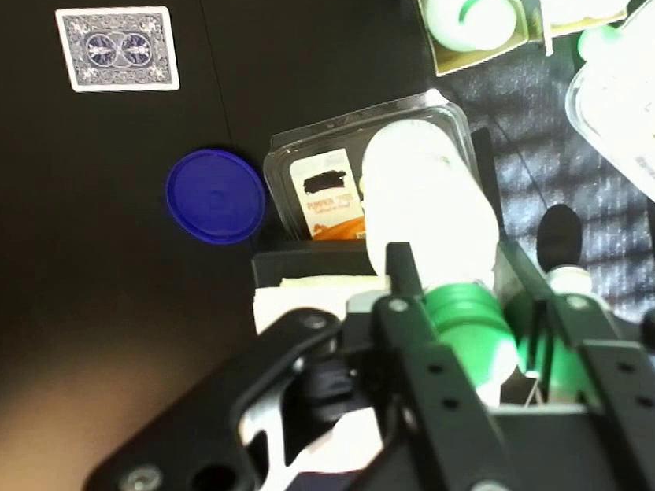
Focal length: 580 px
[INFO] the blue lid located at (214, 183) - width (inches): 3
[INFO] less depth (the bottle located at (470, 14) vs the blue lid located at (214, 183)): bottle
[INFO] the playing card located at (116, 38) z distance from camera (inches): 18
[INFO] estimated width of the playing card located at (116, 38) (inches): 4
